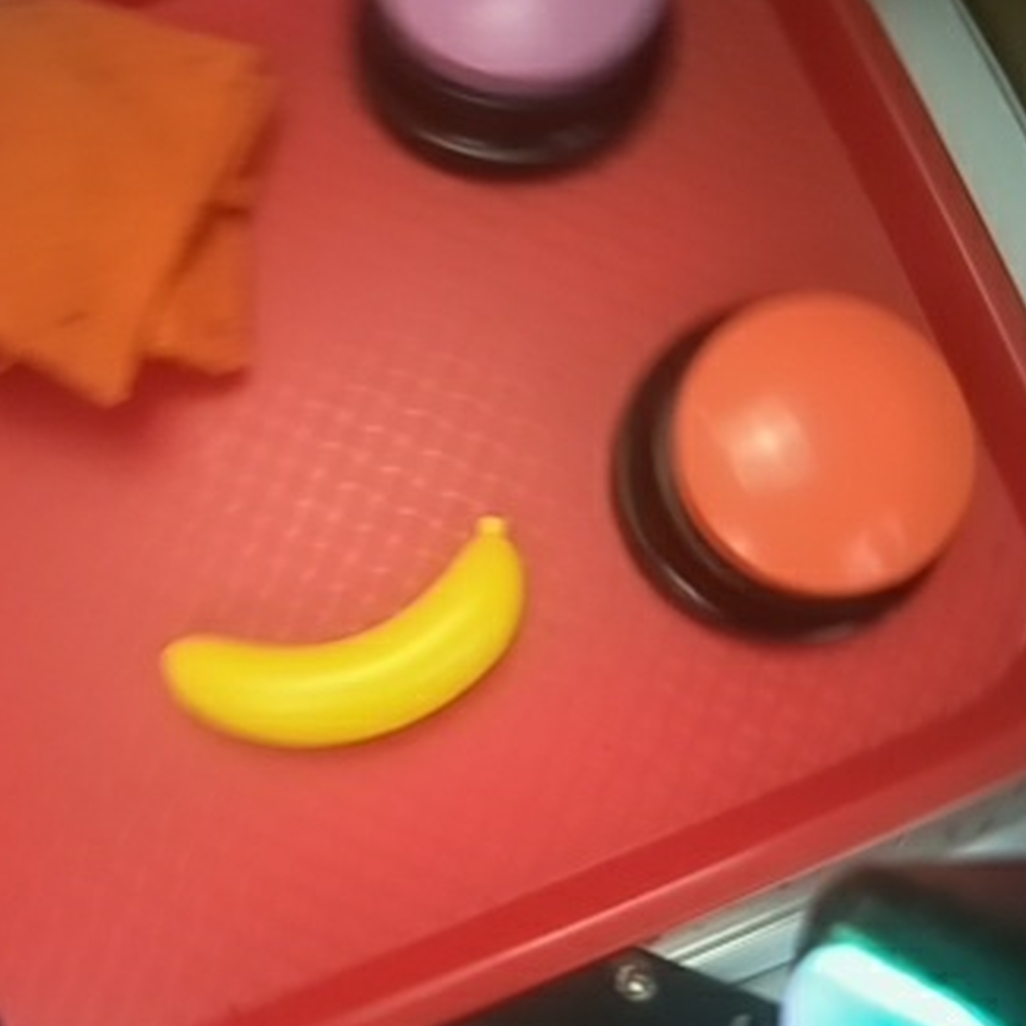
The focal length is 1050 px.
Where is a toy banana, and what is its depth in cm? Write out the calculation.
Position in the image: (358, 689)
Endpoints: (202, 719), (521, 591)
Size in the image = √((521 - 202)² + (719 - 591)²) = 344 px
Physical size ≈ 8.2 cm
Distance from the camera = focal length · physical size / size in the image = 1050 · 8.2 / 344 = 25.0 cm
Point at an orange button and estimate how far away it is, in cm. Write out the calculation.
Position in the image: (822, 430)
Endpoints: (823, 295), (823, 595)
Size in the image = 595 - 295 = 300 px
Physical size ≈ 6.9 cm
Distance from the camera = focal length · physical size / size in the image = 1050 · 6.9 / 300 = 24.1 cm
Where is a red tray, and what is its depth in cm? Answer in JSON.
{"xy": [197, 920], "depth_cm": 26.0}
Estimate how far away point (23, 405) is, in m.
0.272
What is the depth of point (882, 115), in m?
0.264
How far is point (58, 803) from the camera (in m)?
0.263
